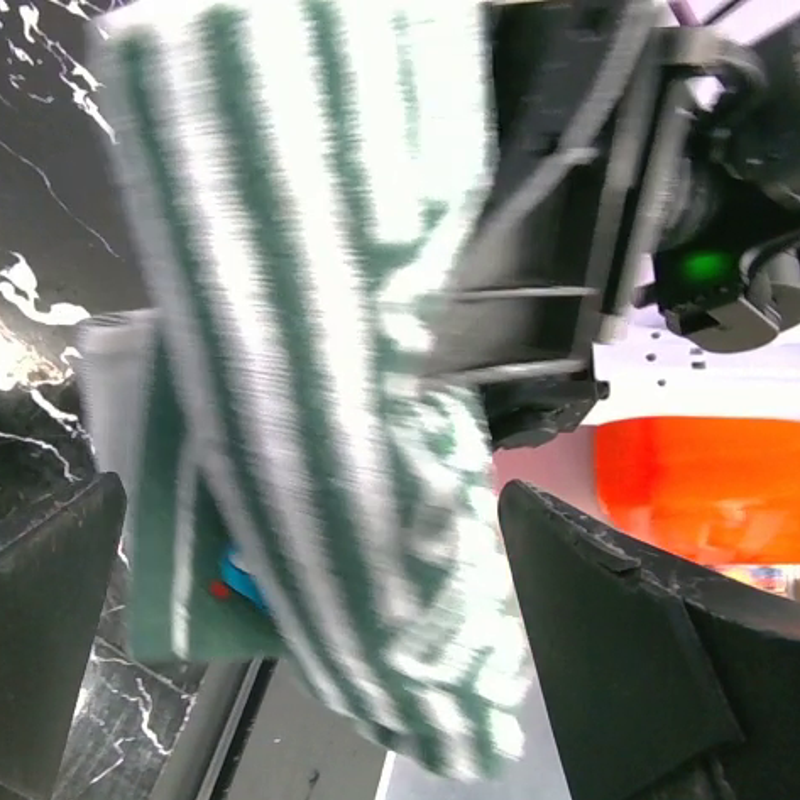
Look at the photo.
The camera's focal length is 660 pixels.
Am I, at my fingertips, closer than 90 mm to the cloth at (x=300, y=147)? (Y/N)
Y

